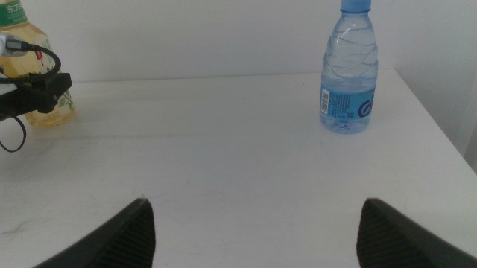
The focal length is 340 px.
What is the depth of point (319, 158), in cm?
39.8
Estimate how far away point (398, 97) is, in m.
0.52
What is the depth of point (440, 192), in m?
0.34
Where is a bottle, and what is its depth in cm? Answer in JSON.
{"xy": [350, 60], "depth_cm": 39.2}
